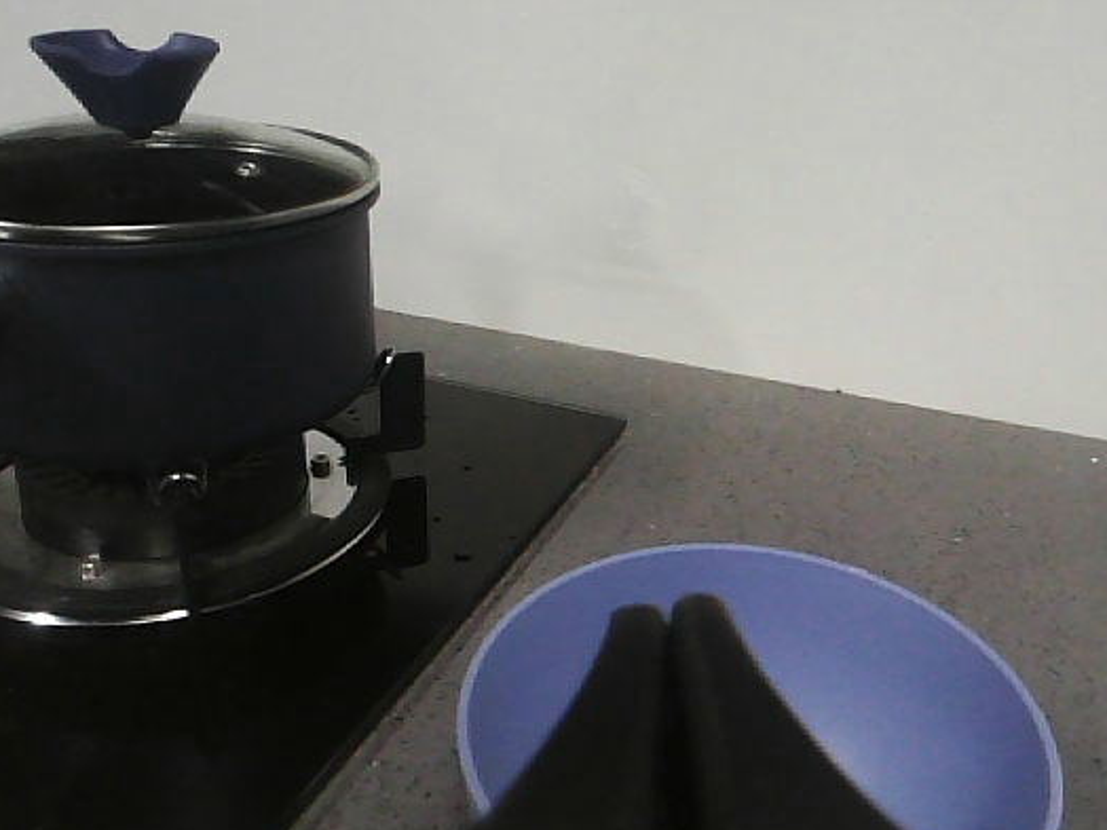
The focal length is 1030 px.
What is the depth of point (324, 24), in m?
0.646
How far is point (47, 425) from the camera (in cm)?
35.1
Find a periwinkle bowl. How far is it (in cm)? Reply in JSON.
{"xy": [903, 736], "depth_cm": 30.7}
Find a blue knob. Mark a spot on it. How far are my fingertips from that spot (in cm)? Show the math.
Where the fingertips would meet: pixel (681, 676), depth ≈ 11.7 cm
Blue knob: pixel (121, 70), depth ≈ 37.4 cm
Forward = object depth - fingertip depth = 37.4 - 11.7 = 25.7 cm
Right of the fingertips ≈ -19.9 cm
Down from the fingertips ≈ -14.8 cm
Straight-line distance = sqrt(forward^2 + right^2 + down^2) = sqrt(25.7^2 + (-19.9)^2 + (-14.8)^2) = 35.7 cm
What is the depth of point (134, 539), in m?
0.394
